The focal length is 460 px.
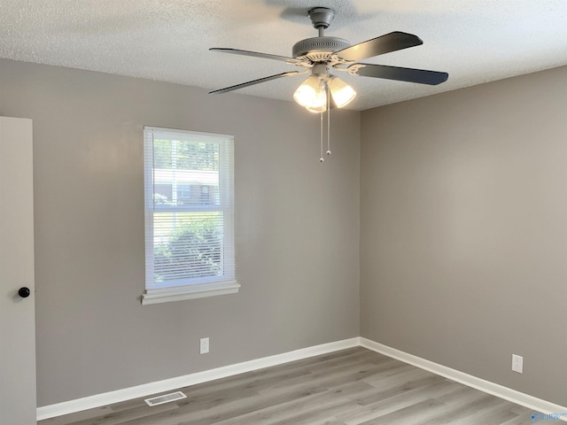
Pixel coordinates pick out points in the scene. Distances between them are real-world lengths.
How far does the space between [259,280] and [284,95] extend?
167 centimetres

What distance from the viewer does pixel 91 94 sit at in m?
3.30

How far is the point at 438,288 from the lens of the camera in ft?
13.2

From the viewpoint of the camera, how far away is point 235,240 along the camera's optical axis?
3986mm

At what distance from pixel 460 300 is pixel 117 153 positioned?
3.01m

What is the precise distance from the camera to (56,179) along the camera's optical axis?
317cm

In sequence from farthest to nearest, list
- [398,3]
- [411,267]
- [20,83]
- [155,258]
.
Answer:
[411,267], [155,258], [20,83], [398,3]

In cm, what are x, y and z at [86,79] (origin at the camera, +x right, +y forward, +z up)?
(-142, 328, 96)

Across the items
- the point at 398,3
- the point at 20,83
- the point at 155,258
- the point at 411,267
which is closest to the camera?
the point at 398,3

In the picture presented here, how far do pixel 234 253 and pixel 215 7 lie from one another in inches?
88.5

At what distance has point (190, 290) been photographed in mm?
3721

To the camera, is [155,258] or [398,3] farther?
[155,258]

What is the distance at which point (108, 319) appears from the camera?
3393 mm

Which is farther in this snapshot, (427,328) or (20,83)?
(427,328)

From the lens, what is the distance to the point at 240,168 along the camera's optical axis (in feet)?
13.1

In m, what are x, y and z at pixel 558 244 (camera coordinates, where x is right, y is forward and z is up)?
(1.92, 3.19, -0.23)

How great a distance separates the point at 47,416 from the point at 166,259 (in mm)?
1341

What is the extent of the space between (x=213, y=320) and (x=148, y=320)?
0.57 m

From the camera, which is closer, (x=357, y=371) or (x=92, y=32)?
(x=92, y=32)

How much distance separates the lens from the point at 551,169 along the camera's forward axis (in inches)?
127

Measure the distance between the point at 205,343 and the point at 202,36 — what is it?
2458mm

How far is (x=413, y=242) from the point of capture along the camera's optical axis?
4.25m

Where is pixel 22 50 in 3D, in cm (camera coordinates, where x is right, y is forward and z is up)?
(-162, 283, 100)
